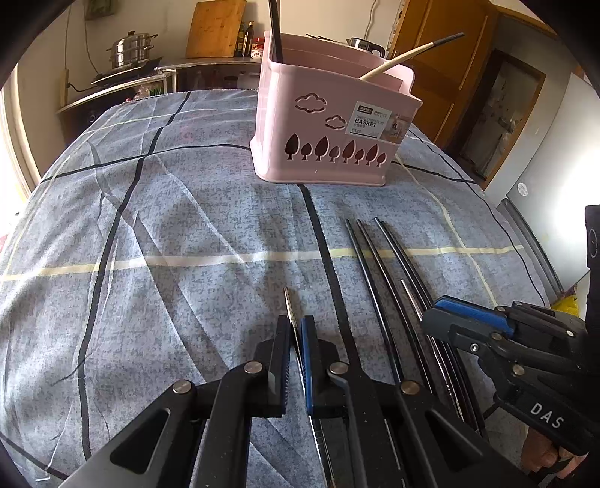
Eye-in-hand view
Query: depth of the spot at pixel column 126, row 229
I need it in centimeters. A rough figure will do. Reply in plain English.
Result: The depth is 14 centimeters.
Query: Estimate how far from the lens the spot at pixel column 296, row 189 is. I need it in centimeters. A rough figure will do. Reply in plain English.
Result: 20 centimeters.
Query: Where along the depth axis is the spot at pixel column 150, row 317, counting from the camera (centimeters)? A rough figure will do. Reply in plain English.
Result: The camera is 11 centimeters from the spot at pixel column 150, row 317.
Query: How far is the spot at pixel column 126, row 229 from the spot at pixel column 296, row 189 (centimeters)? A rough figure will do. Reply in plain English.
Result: 15 centimeters or so.
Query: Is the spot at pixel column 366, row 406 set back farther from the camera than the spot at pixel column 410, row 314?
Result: no
